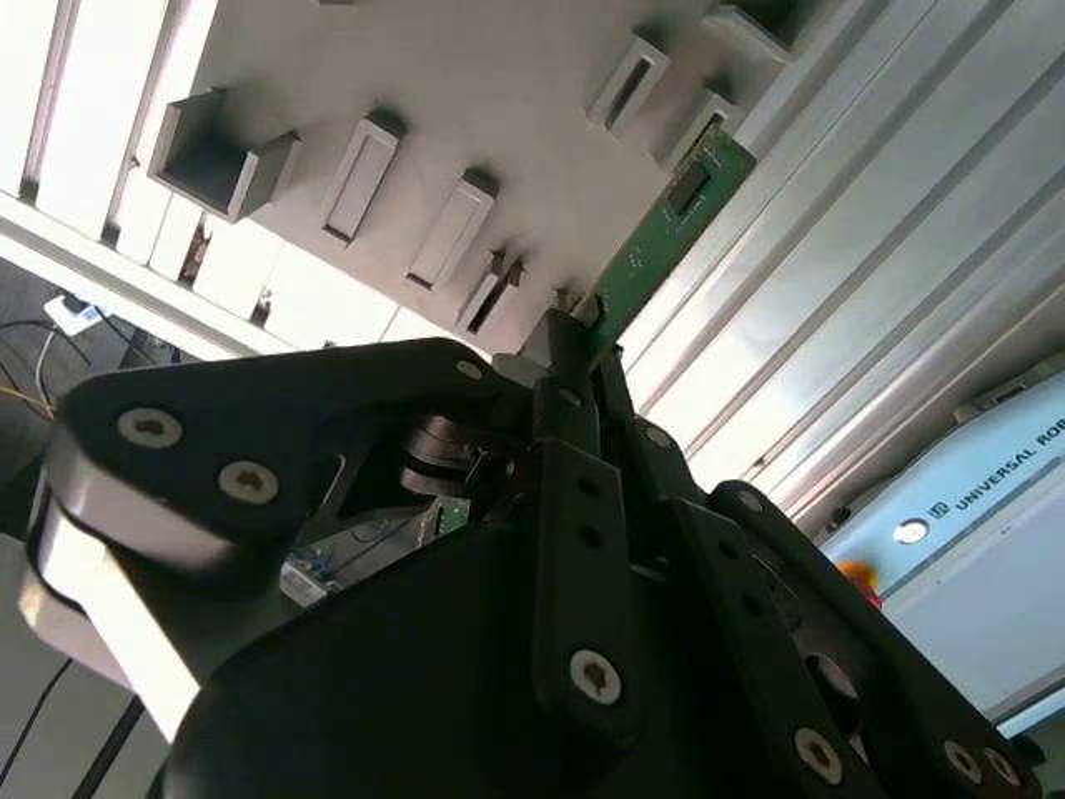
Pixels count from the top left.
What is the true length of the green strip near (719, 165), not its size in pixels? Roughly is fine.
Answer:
2 in
